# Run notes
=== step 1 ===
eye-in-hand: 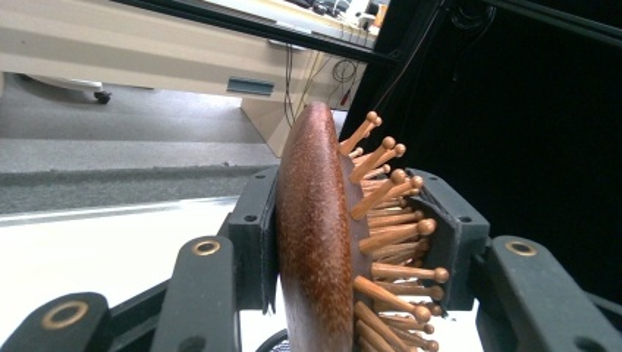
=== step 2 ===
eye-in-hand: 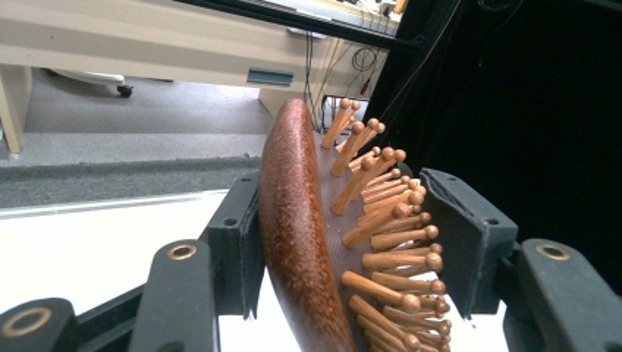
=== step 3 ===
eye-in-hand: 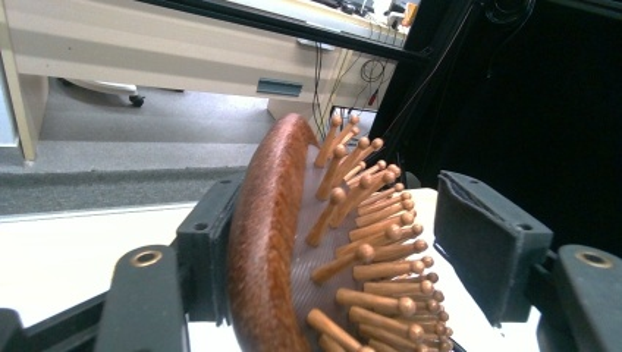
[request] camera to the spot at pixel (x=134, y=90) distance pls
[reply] Approx. 1591 mm
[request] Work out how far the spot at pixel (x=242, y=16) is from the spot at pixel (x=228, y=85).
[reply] Approx. 490 mm
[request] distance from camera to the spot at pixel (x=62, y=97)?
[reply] Approx. 1482 mm
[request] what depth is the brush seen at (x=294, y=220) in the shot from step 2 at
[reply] Approx. 70 mm
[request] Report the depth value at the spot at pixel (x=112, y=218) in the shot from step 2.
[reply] Approx. 315 mm
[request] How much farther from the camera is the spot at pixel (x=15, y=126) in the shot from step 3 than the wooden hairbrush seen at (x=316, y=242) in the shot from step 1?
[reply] 970 mm
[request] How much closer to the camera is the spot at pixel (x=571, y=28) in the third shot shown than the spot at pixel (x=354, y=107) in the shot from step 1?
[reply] 373 mm
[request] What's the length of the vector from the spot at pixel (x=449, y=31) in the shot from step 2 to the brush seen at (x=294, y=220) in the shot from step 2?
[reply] Approx. 1349 mm
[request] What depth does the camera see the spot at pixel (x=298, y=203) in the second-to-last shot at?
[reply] Approx. 71 mm
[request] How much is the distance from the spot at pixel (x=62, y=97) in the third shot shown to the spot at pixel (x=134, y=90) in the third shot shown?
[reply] Approx. 306 mm
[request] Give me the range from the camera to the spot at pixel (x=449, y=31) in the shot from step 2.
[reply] Approx. 1185 mm
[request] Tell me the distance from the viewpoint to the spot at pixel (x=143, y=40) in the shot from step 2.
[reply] Approx. 1081 mm
